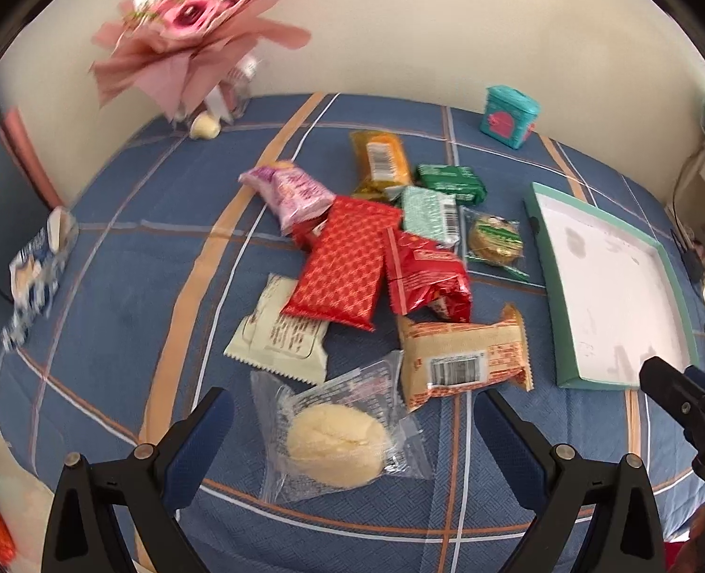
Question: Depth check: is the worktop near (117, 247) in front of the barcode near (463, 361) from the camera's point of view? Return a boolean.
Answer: False

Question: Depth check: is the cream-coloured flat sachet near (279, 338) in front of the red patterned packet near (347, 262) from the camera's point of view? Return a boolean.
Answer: True

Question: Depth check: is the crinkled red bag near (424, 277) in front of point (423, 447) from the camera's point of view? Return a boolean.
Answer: False

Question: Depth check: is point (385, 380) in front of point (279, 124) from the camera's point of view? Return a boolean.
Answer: True

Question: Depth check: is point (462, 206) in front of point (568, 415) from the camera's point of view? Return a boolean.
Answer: False

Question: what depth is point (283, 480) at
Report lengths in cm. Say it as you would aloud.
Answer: Fourteen centimetres.

